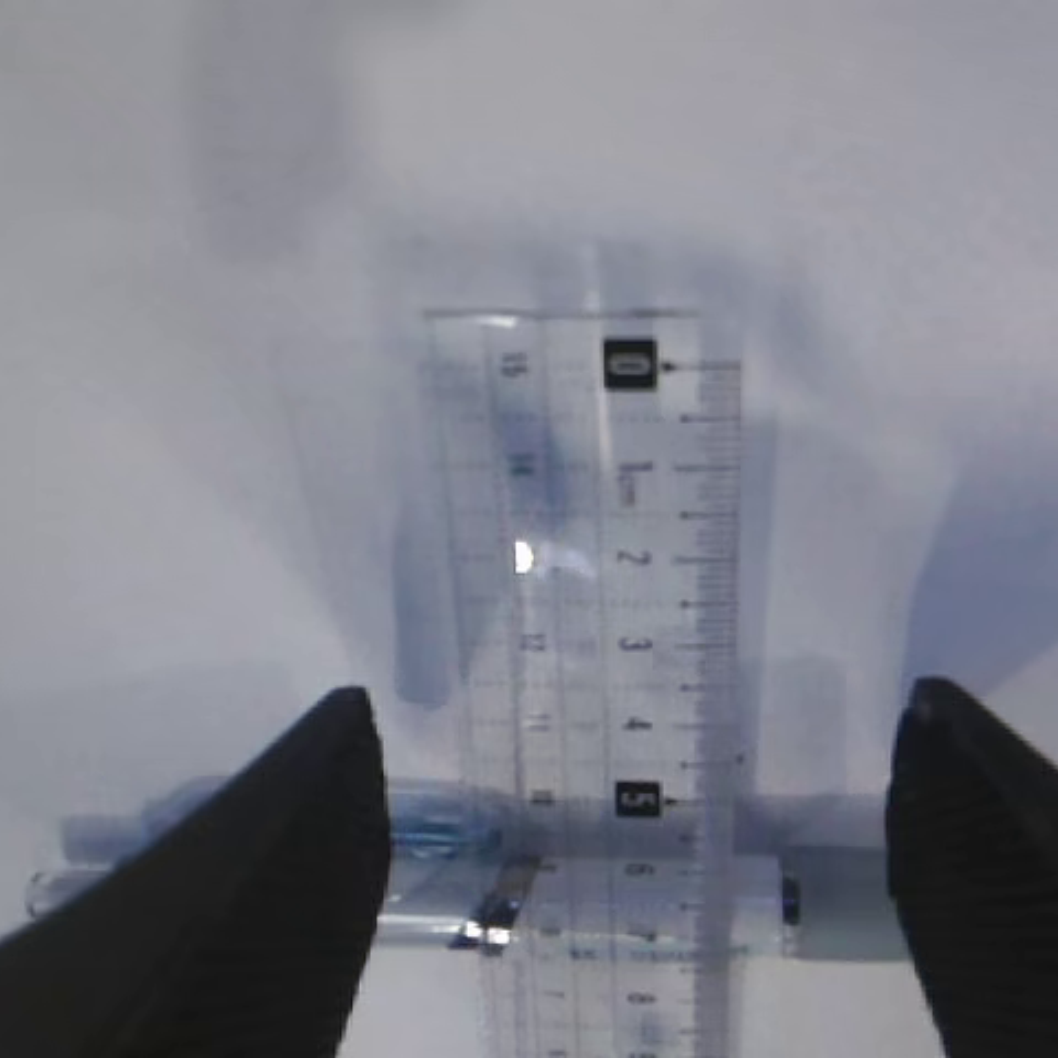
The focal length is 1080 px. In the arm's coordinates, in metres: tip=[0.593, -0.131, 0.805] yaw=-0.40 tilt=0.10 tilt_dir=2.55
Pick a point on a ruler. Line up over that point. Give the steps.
Ruler: pixel (594, 554)
Spot straight below the gripper: (628, 714)
Error right in the picture ~ -0.003 m
Error up in the picture ~ 0.024 m
Picture right, in the arm's axes = (cos(yaw), sin(yaw)) = (cos(-0.40), sin(-0.40)) = (0.921, -0.389)
Picture up, in the arm's axes = (-sin(yaw), cos(yaw)) = (0.389, 0.921)
Move = error right * picture right + error up * picture up = -0.003 * (0.921, -0.389) + 0.024 * (0.389, 0.921) = (0.007, 0.023) m
Target = tip + move = (0.593, -0.131) + (0.007, 0.023) = (0.600, -0.108) m
Length of the move = sqrt(0.007**2 + 0.023**2) = 0.024 m
Lined up before moving (within 0.02 m)? 0.024 >= 0.02, so no
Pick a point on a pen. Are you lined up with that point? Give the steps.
Pen: pixel (426, 847)
Spot straight below the gripper: (628, 714)
Error right in the picture ~ -0.024 m
Error up in the picture ~ -0.022 m
Picture right, in the arm's axes = (cos(yaw), sin(yaw)) = (cos(-0.40), sin(-0.40)) = (0.921, -0.389)
Picture up, in the arm's axes = (-sin(yaw), cos(yaw)) = (0.389, 0.921)
Move = error right * picture right + error up * picture up = -0.024 * (0.921, -0.389) + (-0.022) * (0.389, 0.921) = (-0.031, -0.011) m
Target = tip + move = (0.593, -0.131) + (-0.031, -0.011) = (0.562, -0.142) m
Length of the move = sqrt((-0.031)**2 + (-0.011)**2) = 0.033 m
Lined up (within 0.02 m)? 0.033 >= 0.02, so no
